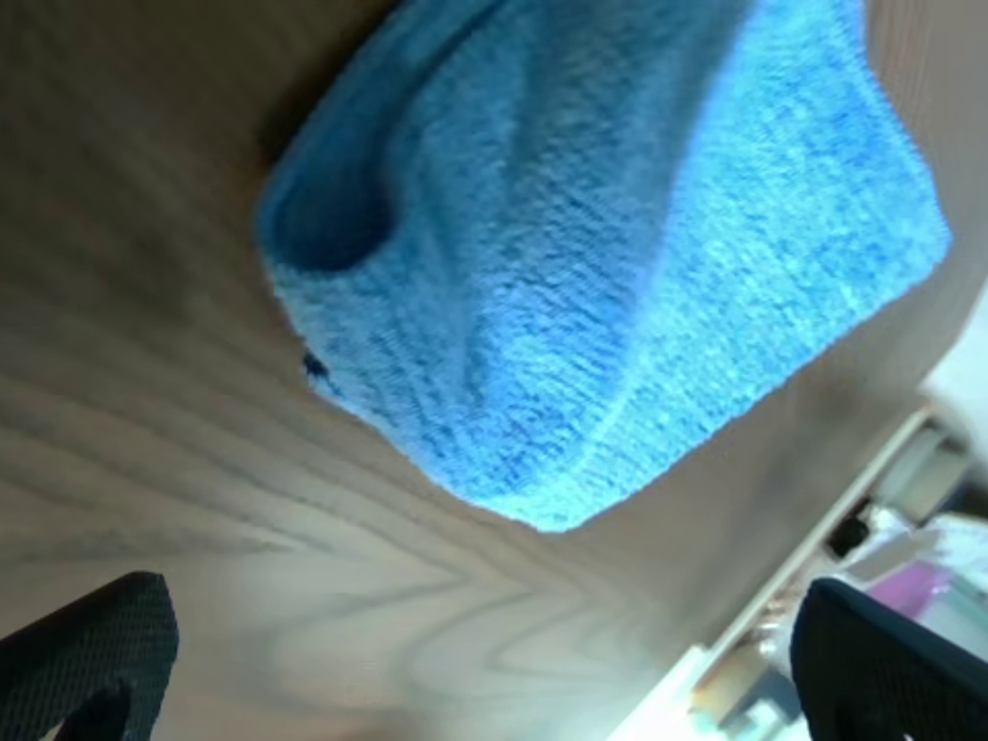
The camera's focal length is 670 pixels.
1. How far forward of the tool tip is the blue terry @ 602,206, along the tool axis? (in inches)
1.9 inches
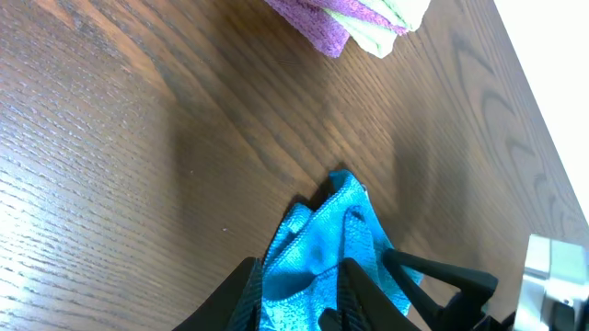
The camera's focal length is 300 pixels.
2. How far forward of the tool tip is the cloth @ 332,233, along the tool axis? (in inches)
5.2 inches
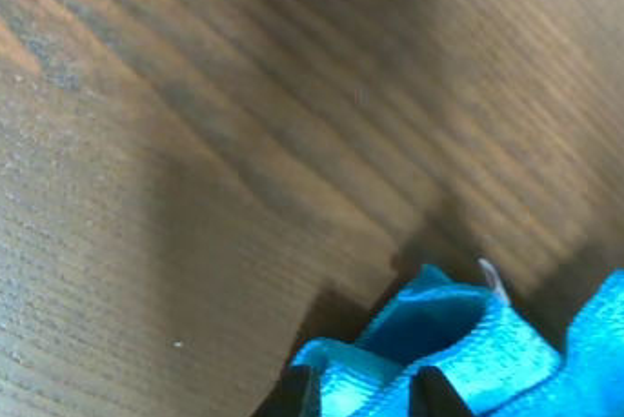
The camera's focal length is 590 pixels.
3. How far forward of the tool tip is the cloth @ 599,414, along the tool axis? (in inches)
3.0 inches
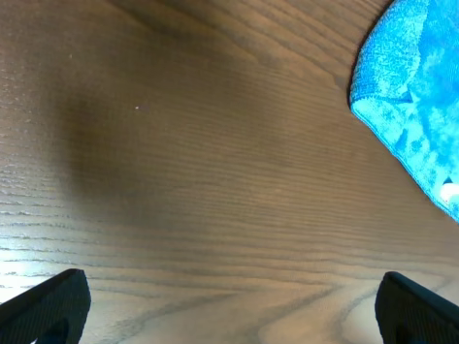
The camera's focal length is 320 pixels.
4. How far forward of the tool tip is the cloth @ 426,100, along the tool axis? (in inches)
10.3 inches
